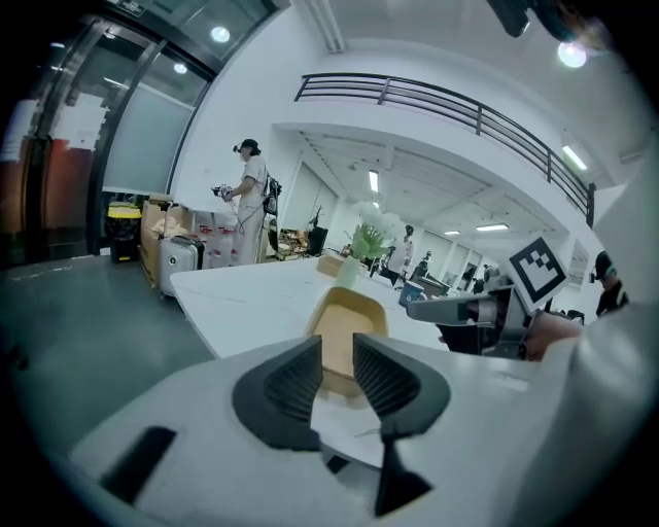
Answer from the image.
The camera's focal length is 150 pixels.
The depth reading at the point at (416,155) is 2.24 m.
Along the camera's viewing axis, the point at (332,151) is 3.25 m out.
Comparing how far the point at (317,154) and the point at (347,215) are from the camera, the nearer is the point at (317,154).
